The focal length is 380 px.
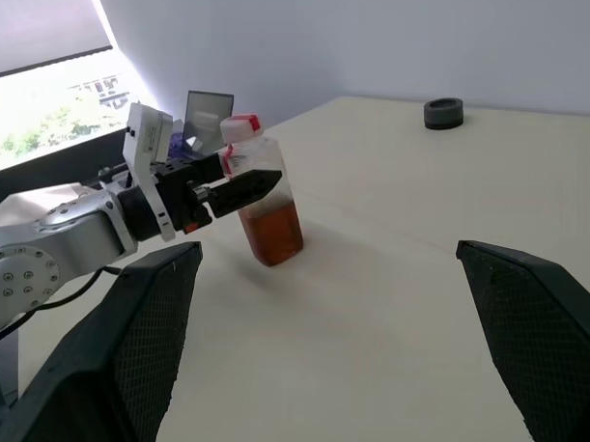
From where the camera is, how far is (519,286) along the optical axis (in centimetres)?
7.8

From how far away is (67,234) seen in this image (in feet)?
0.986

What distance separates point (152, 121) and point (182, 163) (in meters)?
0.057

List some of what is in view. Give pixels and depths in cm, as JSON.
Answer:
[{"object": "bottle", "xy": [273, 234], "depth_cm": 41.5}]

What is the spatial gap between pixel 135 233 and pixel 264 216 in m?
0.128

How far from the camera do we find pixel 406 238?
412 millimetres

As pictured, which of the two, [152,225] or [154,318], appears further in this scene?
[152,225]

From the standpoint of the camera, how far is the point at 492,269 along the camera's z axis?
0.087 meters

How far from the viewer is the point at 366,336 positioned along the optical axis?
0.313 metres

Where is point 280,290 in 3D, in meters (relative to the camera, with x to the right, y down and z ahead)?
(-0.015, 0.071, 0.385)

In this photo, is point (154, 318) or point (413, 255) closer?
point (154, 318)

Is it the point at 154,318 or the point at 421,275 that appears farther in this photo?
the point at 421,275

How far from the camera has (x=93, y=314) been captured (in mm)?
66

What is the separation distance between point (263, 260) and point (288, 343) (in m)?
0.121

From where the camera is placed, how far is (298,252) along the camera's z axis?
1.427 ft

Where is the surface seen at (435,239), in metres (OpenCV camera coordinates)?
(0.145, 0.020, 0.399)

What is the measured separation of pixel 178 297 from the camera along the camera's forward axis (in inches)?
3.32
